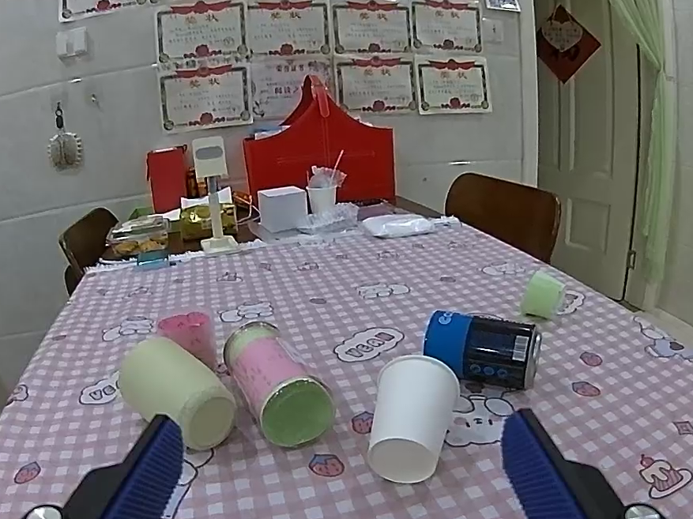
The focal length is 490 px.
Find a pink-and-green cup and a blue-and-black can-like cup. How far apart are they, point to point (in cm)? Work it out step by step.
Pink-and-green cup: pixel (279, 382), depth ≈ 38.7 cm
Blue-and-black can-like cup: pixel (483, 348), depth ≈ 45.2 cm
Difference across the image ≈ 18.7 cm
Depth difference = 45.2 − 38.7 = 6.5 cm
Straight-line distance = √(difference across the image² + depth difference²) = √(18.7² + 6.5²) = 19.8 cm
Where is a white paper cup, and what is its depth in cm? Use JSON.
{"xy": [409, 419], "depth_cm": 35.0}
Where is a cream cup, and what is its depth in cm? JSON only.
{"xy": [178, 402], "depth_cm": 37.6}
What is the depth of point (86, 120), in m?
1.25
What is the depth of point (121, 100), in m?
1.27
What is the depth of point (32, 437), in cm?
40.8
